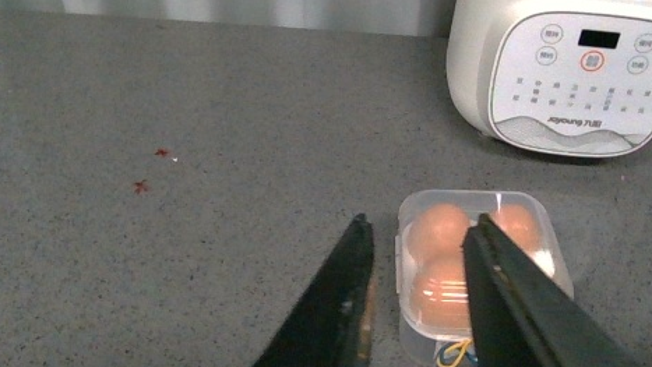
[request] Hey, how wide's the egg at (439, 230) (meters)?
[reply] I'd put it at 0.030 meters.
